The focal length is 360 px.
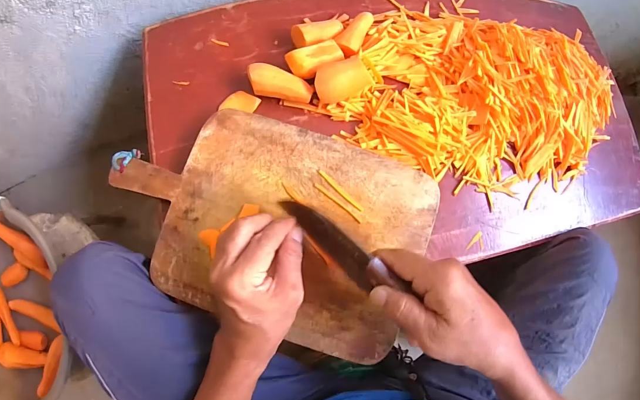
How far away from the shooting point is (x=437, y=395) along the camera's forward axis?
1.271 feet

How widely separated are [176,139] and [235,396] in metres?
0.321

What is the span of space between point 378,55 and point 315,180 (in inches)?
7.76

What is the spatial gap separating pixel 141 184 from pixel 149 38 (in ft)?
0.802

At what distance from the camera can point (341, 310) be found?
38.1 centimetres

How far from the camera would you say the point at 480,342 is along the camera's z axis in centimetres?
24.5

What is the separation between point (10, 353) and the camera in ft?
1.415

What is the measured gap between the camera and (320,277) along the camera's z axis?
15.27 inches

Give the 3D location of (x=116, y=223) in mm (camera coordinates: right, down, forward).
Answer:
(-494, 43, 775)

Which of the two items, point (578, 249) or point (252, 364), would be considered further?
point (578, 249)

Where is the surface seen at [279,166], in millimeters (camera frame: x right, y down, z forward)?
(-46, -39, 409)

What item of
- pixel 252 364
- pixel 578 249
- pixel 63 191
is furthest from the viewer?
pixel 63 191

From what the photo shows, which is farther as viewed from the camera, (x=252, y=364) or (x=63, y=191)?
(x=63, y=191)

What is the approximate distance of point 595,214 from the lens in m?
0.466

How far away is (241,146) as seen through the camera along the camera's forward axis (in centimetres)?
41.0

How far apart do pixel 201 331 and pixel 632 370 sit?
55.86 inches

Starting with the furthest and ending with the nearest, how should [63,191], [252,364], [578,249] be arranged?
[63,191]
[578,249]
[252,364]

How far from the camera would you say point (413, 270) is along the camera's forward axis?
0.280 metres

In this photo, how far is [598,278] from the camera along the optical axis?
36.9 cm

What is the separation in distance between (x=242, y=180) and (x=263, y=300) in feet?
0.530

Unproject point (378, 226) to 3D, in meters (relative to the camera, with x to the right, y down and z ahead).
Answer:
(0.066, 0.030, 0.402)

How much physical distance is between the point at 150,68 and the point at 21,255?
0.406 m
